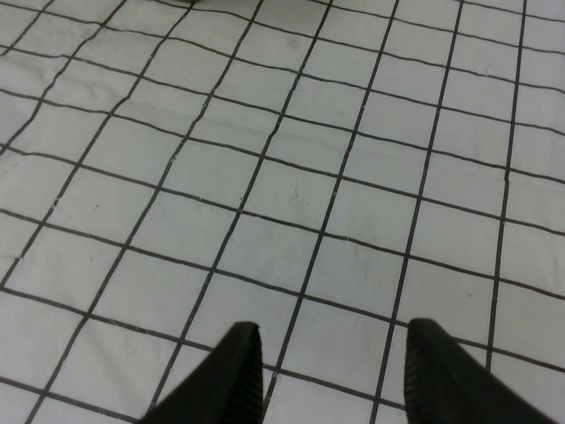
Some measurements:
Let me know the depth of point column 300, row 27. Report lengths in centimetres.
I'd say 39.7 cm.
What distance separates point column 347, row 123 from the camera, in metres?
It's roughly 0.346 m from the lens.
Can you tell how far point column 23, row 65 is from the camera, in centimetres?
36.7 cm, roughly.
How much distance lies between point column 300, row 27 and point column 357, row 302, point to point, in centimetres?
About 22.2 cm apart.
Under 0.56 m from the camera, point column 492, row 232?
yes
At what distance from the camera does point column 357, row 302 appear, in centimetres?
27.6 cm, roughly.
